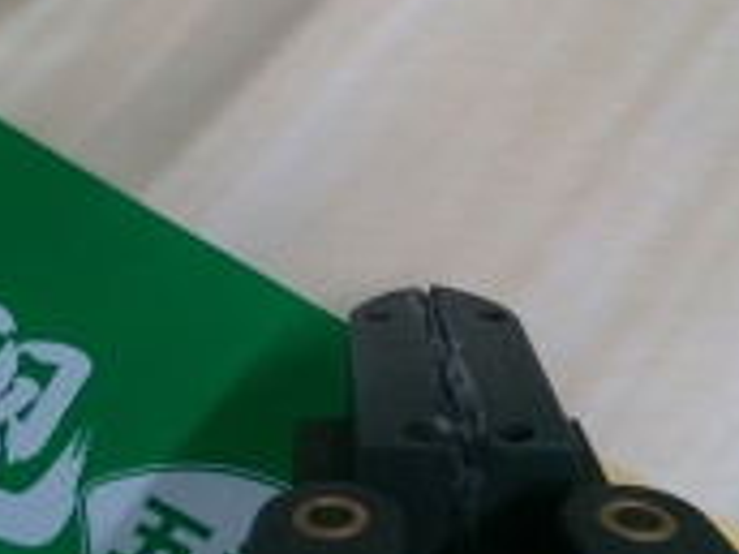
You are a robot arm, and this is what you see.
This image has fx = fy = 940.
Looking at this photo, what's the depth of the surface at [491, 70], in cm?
Roughly 13.5 centimeters
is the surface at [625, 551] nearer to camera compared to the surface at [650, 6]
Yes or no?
Yes
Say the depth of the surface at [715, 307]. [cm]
Roughly 12.7 centimeters
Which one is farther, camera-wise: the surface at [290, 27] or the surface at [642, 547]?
The surface at [290, 27]
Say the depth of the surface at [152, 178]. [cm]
Roughly 12.1 centimeters
